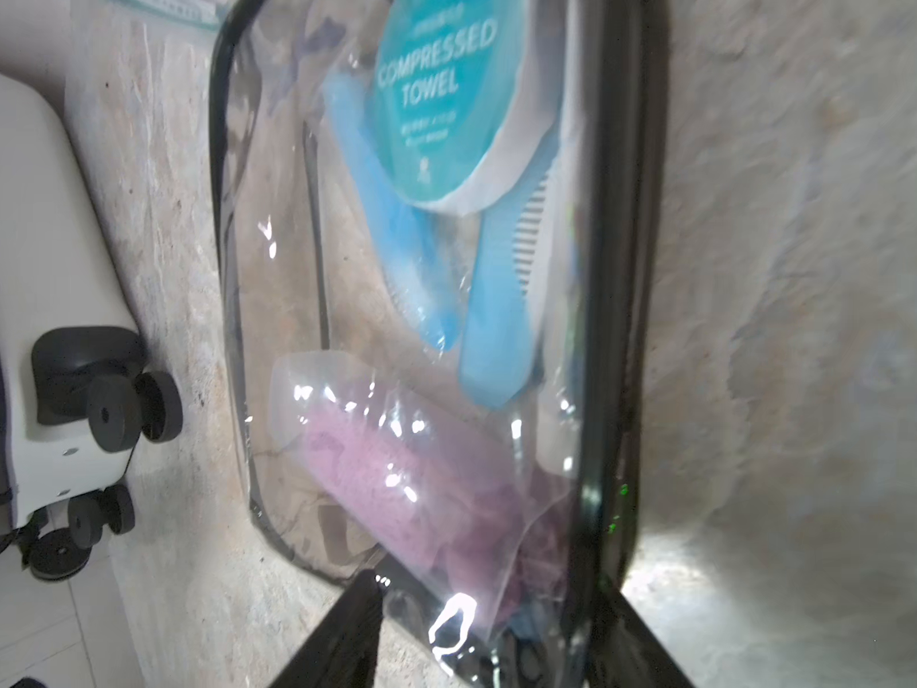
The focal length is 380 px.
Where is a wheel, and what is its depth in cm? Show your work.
Pixel: (112, 397)
Endpoints: (114, 375), (114, 452)
Apparent span = 452 - 375 = 77 px
Physical span ≈ 5.6 cm
Distance from the camera = focal length · physical span / apparent span = 380 · 5.6 / 77 = 27.6 cm
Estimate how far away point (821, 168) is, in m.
0.079
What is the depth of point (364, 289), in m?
0.159
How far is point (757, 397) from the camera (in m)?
0.091
